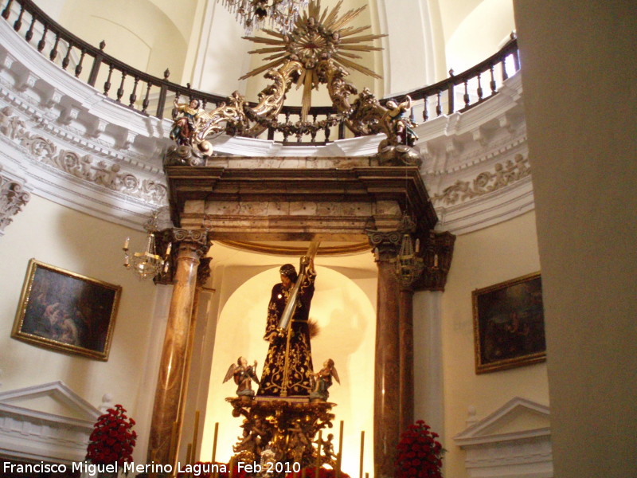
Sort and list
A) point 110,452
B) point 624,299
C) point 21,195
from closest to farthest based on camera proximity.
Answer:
point 624,299
point 110,452
point 21,195

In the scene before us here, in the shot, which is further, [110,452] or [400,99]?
[400,99]

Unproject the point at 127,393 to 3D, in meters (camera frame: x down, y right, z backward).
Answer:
(1.92, -2.38, -8.27)

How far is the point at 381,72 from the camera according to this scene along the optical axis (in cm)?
1213

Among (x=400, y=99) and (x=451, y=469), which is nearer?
(x=451, y=469)

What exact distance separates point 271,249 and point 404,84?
4046 mm

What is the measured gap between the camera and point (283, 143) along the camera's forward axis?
9.60 metres

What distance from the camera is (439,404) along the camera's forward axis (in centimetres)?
779

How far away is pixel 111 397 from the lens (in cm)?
809

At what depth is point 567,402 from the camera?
143cm

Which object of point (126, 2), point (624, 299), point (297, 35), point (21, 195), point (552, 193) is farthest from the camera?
point (126, 2)

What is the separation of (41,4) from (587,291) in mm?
11789

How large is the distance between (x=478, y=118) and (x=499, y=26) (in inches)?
187

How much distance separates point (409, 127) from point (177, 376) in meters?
3.93

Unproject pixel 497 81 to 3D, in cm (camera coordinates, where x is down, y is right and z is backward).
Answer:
(-279, 317, -1178)

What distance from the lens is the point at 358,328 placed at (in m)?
10.3

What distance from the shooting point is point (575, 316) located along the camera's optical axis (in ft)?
4.77

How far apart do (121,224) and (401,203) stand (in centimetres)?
381

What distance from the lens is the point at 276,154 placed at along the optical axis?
9.55m

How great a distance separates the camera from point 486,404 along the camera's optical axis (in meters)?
7.48

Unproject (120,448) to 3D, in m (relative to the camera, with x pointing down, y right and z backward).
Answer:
(2.14, -2.02, -6.80)

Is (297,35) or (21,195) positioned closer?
(21,195)

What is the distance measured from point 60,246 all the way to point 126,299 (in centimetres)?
105
